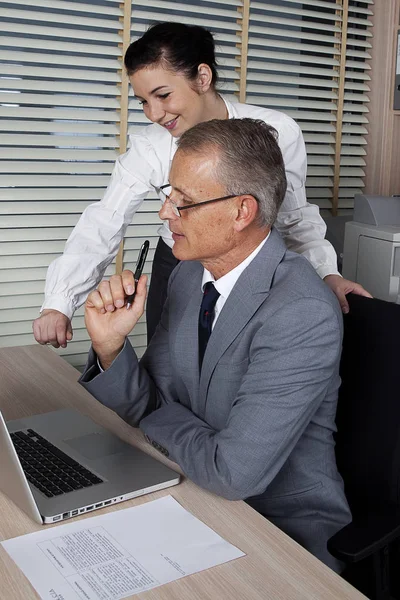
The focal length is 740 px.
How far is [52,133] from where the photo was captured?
2.90m

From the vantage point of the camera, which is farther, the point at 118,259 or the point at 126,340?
the point at 118,259

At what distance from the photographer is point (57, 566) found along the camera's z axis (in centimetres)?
106

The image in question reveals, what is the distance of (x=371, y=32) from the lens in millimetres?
3588

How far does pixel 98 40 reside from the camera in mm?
2883

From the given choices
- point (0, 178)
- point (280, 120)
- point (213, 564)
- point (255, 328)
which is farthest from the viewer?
point (0, 178)

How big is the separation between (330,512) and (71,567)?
582mm

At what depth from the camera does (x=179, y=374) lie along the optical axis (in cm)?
162

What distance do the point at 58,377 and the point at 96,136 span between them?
138 centimetres

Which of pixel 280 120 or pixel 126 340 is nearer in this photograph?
pixel 126 340

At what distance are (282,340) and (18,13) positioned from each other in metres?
1.91

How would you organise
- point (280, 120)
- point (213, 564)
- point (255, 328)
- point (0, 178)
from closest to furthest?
point (213, 564)
point (255, 328)
point (280, 120)
point (0, 178)

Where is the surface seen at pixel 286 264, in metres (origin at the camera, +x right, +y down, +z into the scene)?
(0.18, -0.07, 1.53)

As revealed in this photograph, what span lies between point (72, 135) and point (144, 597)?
2.24 m

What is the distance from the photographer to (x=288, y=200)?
2.18 meters

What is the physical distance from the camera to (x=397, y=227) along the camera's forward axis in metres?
2.90

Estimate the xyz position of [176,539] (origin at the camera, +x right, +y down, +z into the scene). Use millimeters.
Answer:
(-37, 373, 1150)

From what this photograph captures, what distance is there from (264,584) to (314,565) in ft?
0.31

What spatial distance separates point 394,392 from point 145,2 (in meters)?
2.09

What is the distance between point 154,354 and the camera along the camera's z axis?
5.70 feet

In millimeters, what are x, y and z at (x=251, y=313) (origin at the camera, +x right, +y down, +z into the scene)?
(102, 27, 1467)

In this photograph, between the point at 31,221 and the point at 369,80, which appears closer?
the point at 31,221

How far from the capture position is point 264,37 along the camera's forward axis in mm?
3367
